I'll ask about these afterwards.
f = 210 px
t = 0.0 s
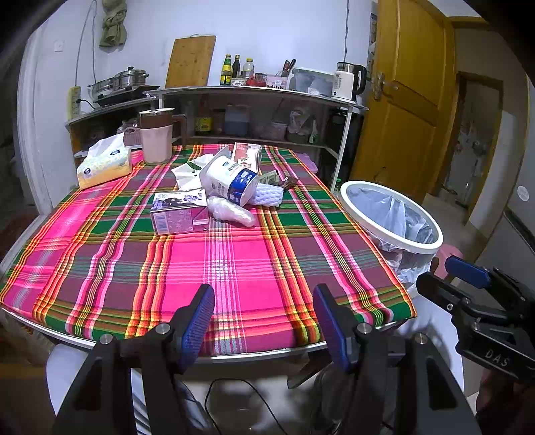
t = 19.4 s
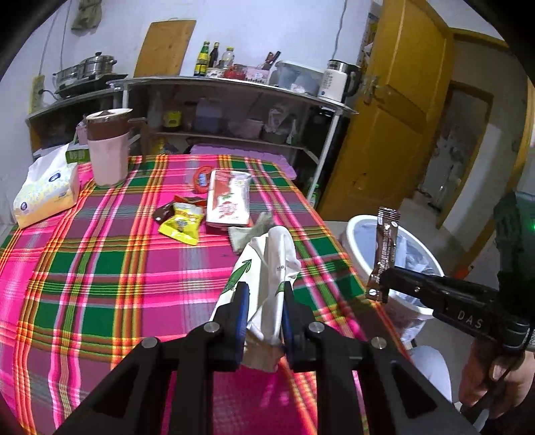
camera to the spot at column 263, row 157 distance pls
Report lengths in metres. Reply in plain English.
The spot at column 263, row 157 sits about 1.080 m away.

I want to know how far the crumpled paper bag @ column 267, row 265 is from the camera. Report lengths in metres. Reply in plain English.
0.121 m from the camera.

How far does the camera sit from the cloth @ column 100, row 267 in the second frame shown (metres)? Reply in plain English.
0.175 m.

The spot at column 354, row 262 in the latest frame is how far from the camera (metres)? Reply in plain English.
About 0.272 m.

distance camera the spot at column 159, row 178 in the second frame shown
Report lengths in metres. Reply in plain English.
Its depth is about 0.343 m.

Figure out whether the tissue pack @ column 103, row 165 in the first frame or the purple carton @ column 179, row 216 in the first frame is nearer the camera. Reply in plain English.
Should be the purple carton.

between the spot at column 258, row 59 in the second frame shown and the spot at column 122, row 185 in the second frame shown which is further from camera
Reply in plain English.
The farther one is the spot at column 258, row 59 in the second frame shown.

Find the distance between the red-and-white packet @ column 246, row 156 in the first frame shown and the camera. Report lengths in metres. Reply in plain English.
0.355 m, roughly.

